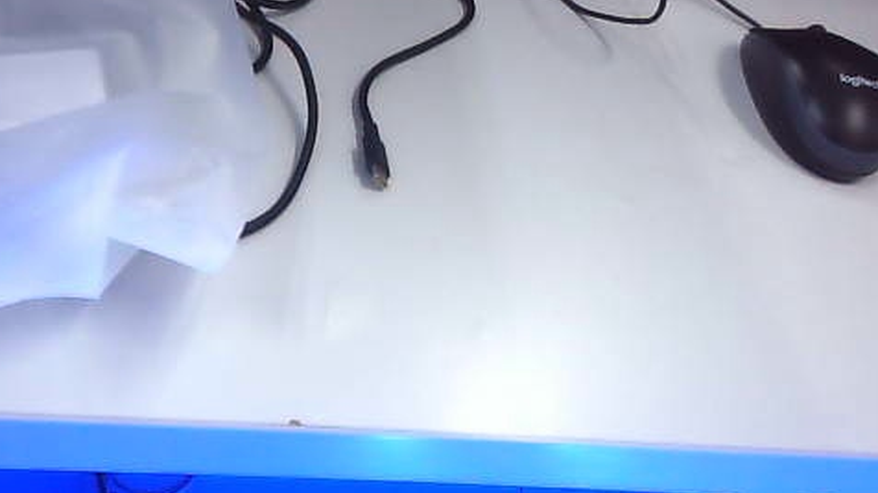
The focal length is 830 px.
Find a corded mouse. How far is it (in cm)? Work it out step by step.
Position in the image: (823, 104)
Endpoints: (789, 155), (846, 40)
Apparent size = √((846 - 789)² + (155 - 40)²) = 128 px
Real size ≈ 6.0 cm
Depth = focal length × real size / apparent size = 830 × 6.0 / 128 = 38.9 cm
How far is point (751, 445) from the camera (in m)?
0.260
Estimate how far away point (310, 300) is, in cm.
27.1
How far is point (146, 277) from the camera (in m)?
0.267
